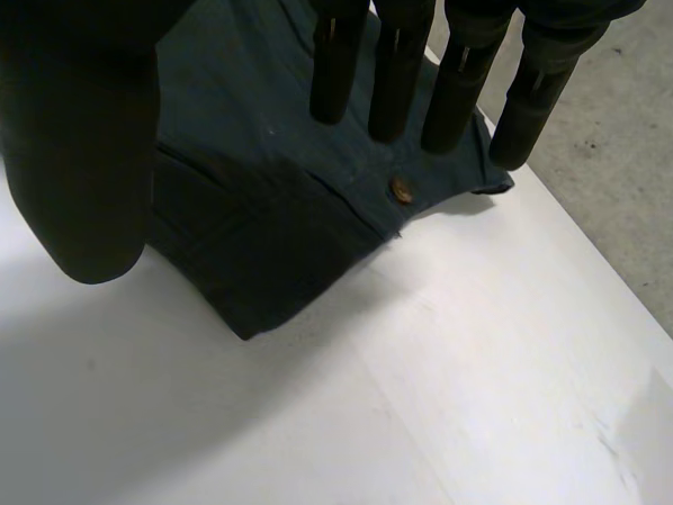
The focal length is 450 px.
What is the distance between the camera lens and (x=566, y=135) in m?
0.61

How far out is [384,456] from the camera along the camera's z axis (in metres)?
0.17

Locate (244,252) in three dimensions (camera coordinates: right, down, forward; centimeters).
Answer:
(-4.0, 0.0, 19.0)

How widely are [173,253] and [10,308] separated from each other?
57 mm

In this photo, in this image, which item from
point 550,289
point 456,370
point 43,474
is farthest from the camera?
point 550,289

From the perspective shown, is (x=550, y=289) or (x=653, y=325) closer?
(x=550, y=289)

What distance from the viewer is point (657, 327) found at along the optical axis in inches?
22.40

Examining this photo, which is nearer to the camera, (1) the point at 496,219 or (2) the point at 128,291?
(2) the point at 128,291

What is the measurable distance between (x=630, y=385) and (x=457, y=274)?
21.0 cm

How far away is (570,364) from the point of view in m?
0.32

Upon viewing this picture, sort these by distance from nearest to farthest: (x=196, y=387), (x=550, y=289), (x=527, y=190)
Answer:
(x=196, y=387)
(x=550, y=289)
(x=527, y=190)

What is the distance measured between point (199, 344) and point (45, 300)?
4.9cm

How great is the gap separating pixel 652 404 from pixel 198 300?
0.41 meters

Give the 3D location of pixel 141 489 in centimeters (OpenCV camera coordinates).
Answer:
(-5.3, 6.4, 11.7)

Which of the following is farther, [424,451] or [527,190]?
[527,190]

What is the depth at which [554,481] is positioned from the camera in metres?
0.23

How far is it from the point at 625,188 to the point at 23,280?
661 mm

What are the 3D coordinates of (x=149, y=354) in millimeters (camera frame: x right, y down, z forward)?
(-60, 33, 140)

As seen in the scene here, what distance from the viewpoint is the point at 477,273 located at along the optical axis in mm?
313

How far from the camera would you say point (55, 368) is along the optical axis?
4.81 inches

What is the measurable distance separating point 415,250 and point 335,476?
0.16 m

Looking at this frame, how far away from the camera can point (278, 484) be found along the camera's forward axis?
0.14 metres

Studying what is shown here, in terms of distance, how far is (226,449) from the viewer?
0.14 meters
